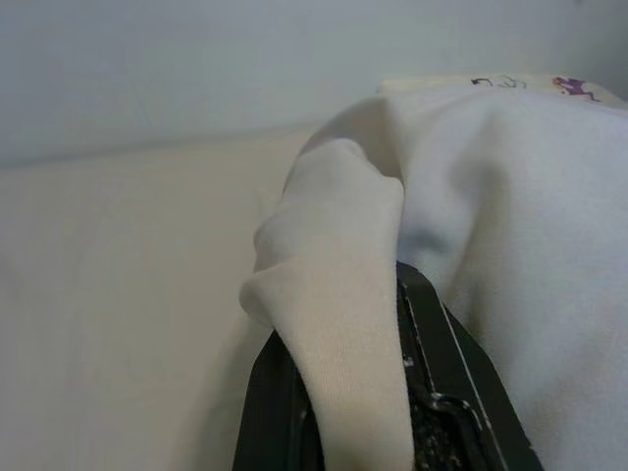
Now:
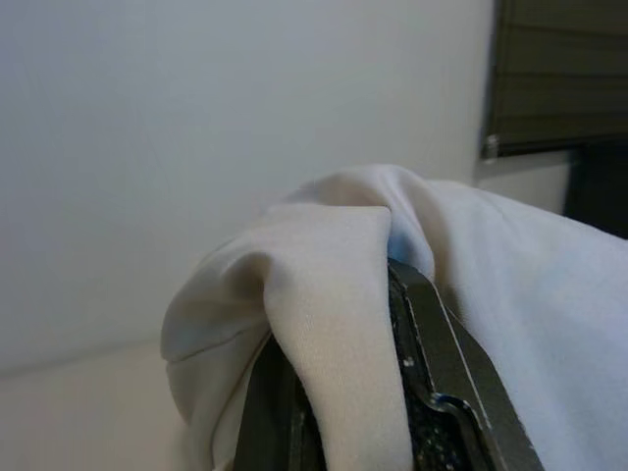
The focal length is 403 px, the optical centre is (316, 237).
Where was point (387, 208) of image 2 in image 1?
moved
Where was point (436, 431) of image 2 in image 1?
on the gripper
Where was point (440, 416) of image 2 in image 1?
on the gripper
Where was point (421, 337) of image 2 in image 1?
on the gripper
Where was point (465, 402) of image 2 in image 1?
on the gripper
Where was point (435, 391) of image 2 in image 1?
on the gripper
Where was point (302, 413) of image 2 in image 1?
on the gripper
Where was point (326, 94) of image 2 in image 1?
out of view
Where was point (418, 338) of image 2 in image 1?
on the gripper
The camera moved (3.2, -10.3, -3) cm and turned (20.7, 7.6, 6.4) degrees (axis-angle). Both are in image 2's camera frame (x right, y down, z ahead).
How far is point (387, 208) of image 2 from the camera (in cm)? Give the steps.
In image 1: it moved, so can't triangulate
Estimated depth ≈ 10.2 cm
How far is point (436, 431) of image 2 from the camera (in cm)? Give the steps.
In image 1: it moves with the camera, so can't triangulate
Estimated depth ≈ 5.8 cm
